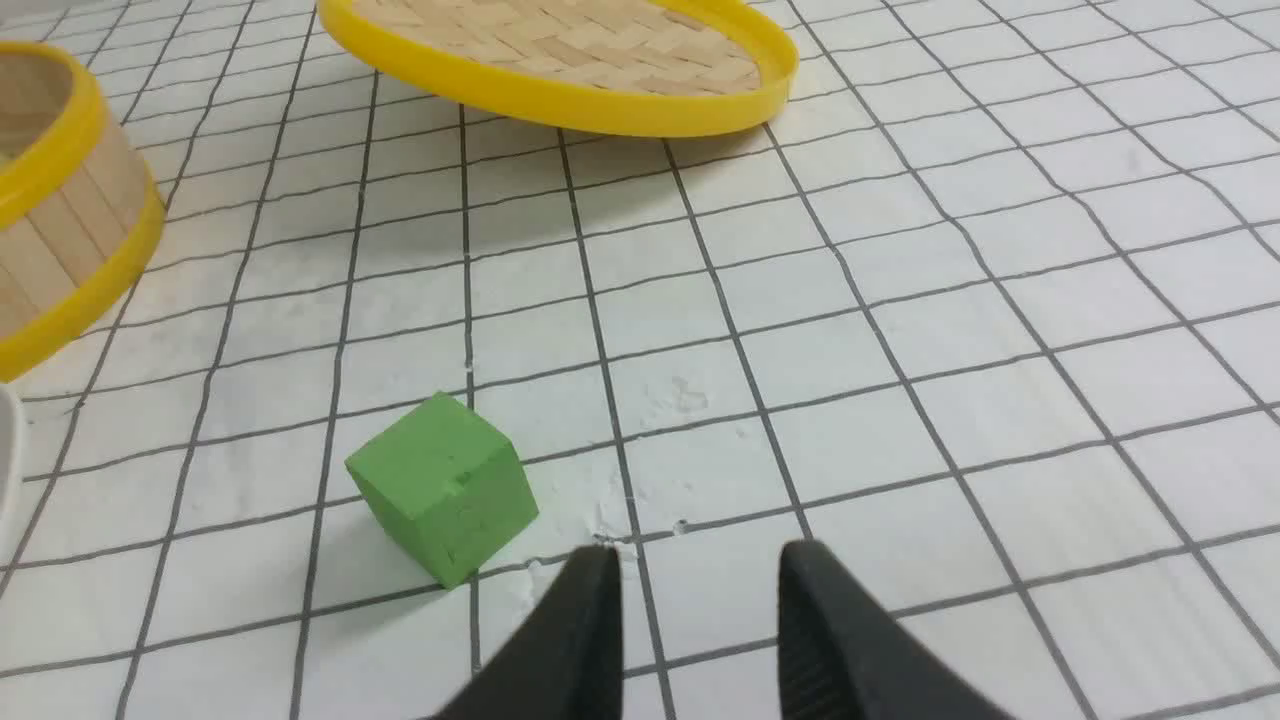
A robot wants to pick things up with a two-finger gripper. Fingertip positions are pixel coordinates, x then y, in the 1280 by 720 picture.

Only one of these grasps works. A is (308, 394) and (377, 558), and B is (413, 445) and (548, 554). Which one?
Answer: B

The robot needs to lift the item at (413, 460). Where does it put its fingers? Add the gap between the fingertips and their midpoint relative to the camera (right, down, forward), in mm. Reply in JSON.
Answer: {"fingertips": [[323, 545], [583, 479]], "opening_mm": 78, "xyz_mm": [-60, 40, 269]}

